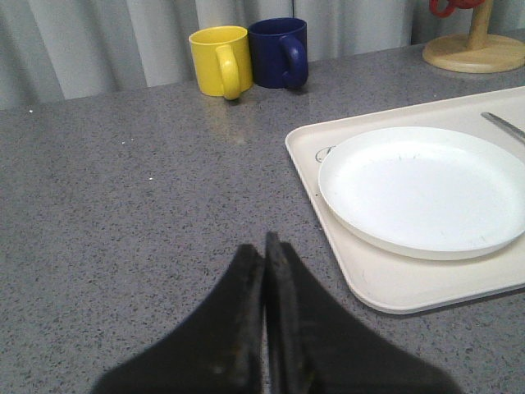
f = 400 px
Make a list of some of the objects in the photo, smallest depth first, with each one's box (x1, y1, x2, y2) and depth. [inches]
- beige tray: [285, 87, 525, 314]; 11.9 in
- white plate: [318, 126, 525, 260]; 14.9 in
- yellow mug: [189, 26, 253, 99]; 21.8 in
- dark blue mug: [248, 17, 308, 89]; 22.6 in
- wooden mug stand: [422, 0, 525, 73]; 24.4 in

